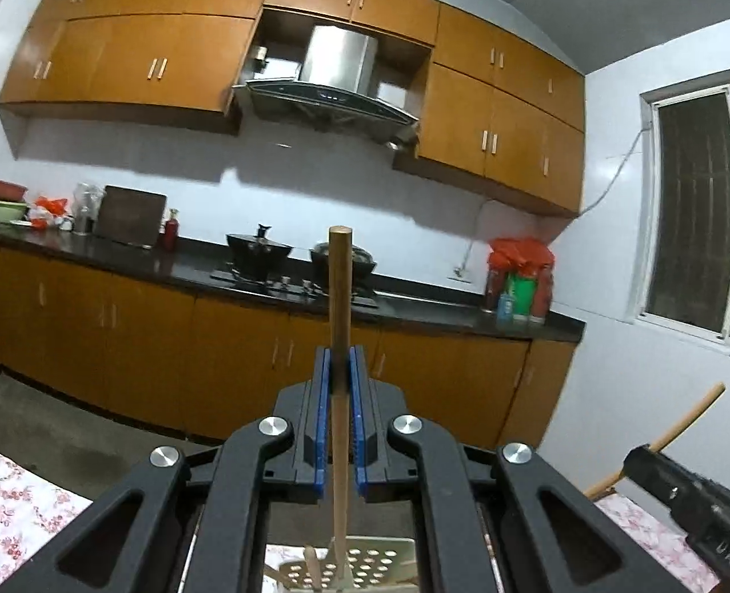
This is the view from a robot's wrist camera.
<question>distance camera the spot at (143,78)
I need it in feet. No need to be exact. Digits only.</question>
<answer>4</answer>
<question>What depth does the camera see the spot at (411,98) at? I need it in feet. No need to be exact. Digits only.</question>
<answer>6</answer>
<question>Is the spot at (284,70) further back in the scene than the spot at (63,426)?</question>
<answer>yep</answer>
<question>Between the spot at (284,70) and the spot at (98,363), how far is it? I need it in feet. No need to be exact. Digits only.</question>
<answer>6</answer>
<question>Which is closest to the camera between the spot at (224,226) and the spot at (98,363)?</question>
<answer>spot at (98,363)</answer>
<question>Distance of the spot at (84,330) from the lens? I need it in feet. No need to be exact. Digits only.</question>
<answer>4</answer>
